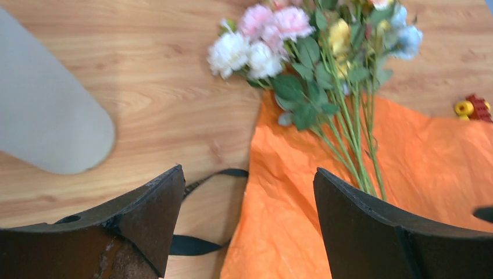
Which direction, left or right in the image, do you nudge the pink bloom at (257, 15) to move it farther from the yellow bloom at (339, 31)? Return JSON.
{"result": "left"}
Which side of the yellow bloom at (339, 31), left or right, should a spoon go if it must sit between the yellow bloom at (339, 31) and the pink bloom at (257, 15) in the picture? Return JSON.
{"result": "left"}
